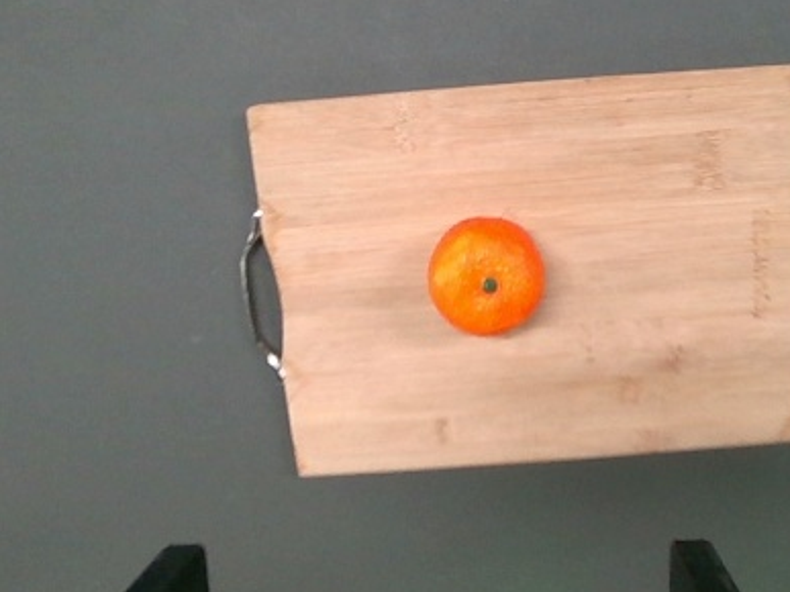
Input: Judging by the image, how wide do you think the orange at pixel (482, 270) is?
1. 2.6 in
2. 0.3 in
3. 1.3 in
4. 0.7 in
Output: 1
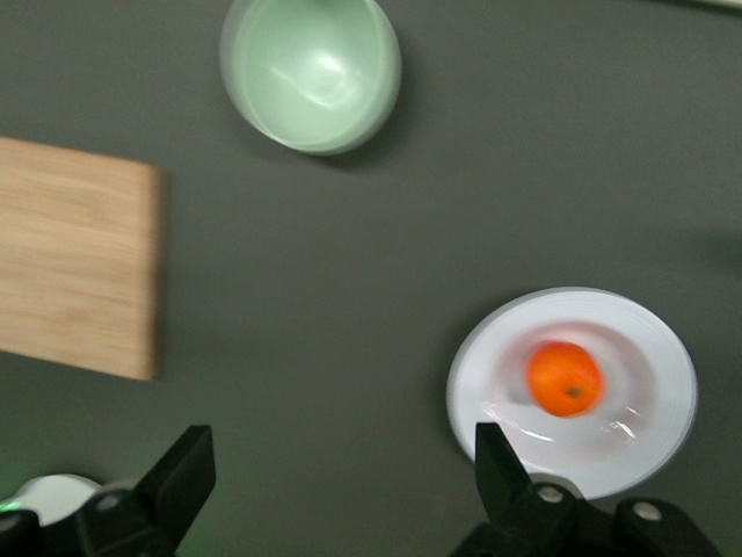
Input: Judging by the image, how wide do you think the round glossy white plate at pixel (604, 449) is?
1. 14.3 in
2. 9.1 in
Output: 2
